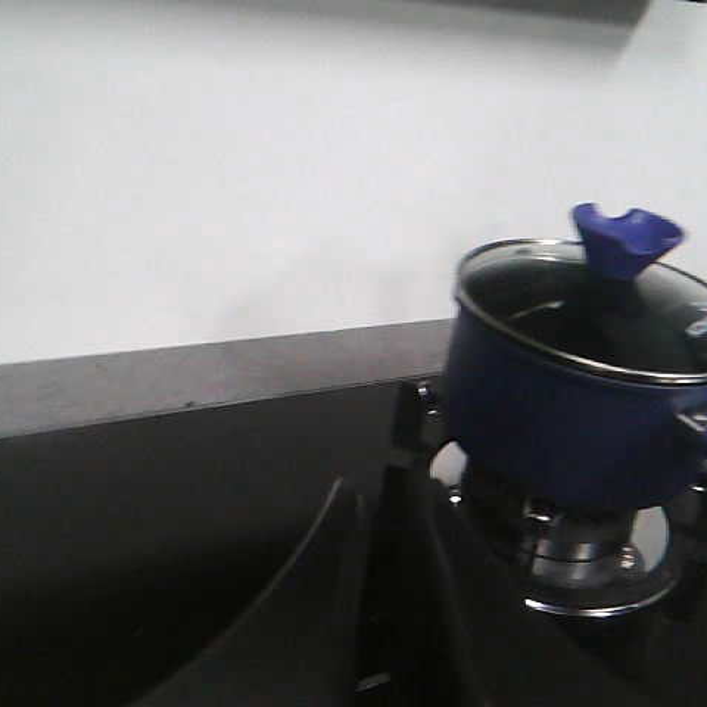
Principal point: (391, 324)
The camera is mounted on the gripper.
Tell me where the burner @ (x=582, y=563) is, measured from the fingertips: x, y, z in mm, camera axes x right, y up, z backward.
(106, -99, -286)
